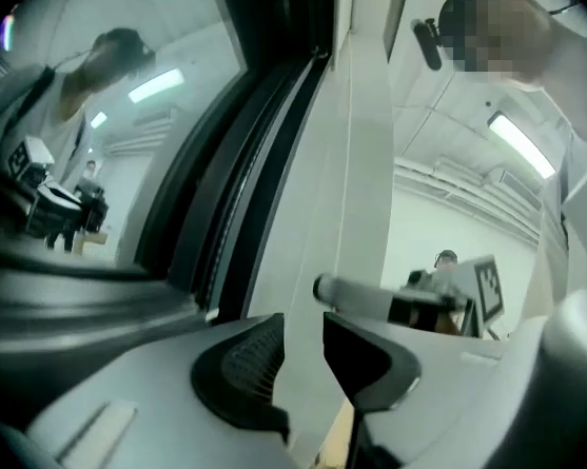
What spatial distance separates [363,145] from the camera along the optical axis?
1.080 feet

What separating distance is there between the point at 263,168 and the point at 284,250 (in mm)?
168

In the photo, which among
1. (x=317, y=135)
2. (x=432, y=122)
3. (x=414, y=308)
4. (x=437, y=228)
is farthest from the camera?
(x=437, y=228)

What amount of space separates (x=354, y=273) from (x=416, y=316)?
0.600 ft

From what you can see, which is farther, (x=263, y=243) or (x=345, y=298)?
(x=263, y=243)

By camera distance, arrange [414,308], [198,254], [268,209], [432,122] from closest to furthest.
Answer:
[414,308] < [198,254] < [268,209] < [432,122]

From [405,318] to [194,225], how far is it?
29.9 cm

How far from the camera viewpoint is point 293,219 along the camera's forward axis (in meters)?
0.314

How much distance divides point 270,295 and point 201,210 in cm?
19.4

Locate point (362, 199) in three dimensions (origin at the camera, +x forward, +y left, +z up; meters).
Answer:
(0.301, -0.138, 0.072)

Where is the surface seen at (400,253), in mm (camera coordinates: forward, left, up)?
(1772, -1376, -243)

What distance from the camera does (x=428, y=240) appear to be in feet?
5.732

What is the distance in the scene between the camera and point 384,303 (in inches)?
3.94

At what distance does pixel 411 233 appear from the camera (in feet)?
5.895

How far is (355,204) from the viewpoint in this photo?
301mm

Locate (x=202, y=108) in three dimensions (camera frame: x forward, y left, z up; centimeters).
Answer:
(38.2, 28.4, 38.7)

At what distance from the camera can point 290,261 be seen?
0.972 feet

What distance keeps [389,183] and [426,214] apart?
2253 millimetres

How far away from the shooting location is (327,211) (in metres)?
0.307

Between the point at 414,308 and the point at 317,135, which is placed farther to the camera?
the point at 317,135

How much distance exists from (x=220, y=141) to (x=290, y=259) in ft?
0.912

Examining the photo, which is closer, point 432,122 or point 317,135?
point 317,135

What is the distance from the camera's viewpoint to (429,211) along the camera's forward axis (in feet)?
5.938
